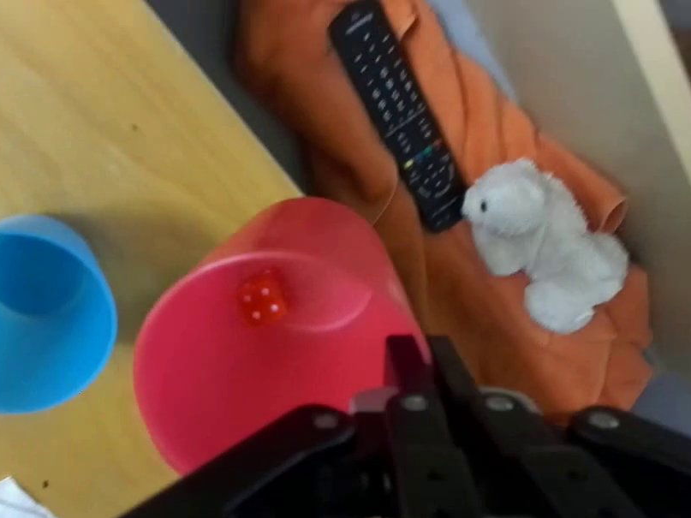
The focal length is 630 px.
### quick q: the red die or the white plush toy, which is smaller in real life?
The red die

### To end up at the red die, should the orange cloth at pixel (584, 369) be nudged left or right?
Left

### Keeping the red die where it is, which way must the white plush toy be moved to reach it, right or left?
Left

